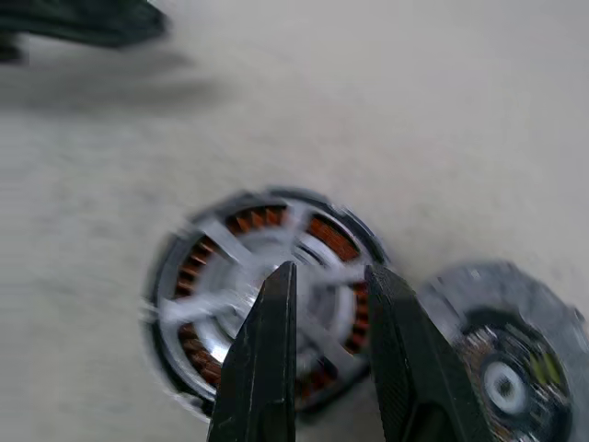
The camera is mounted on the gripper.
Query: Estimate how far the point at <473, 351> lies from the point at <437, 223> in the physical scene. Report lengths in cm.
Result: 7.1 cm.
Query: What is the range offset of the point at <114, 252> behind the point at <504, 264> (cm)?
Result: 2.9 cm.
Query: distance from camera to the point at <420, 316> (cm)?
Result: 7.4 cm.
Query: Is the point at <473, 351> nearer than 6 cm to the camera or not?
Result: No.
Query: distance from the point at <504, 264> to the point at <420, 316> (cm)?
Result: 7.3 cm.
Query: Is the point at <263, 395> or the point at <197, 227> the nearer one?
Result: The point at <263, 395>.
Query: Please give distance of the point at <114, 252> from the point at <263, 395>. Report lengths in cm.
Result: 12.1 cm.
